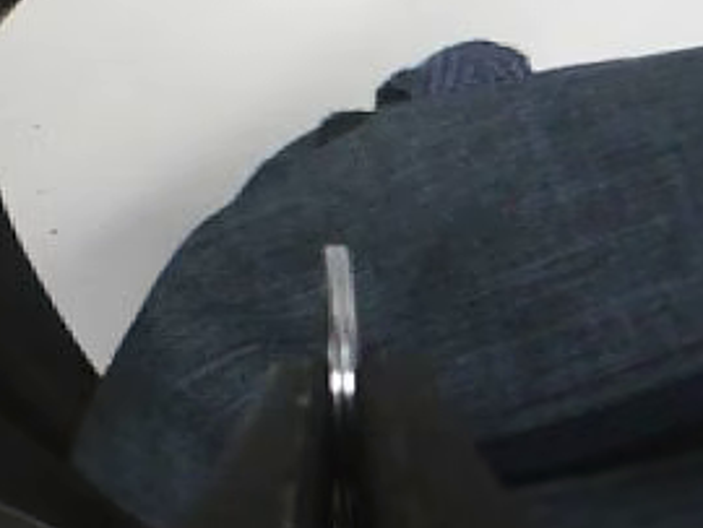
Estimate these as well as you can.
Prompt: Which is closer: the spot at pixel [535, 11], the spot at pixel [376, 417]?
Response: The spot at pixel [376, 417].

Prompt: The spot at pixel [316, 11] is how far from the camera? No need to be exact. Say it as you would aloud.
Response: Nineteen inches.

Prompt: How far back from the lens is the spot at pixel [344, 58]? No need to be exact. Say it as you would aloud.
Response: Nineteen inches.

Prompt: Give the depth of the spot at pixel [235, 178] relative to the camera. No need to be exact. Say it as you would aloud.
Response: Seventeen inches.

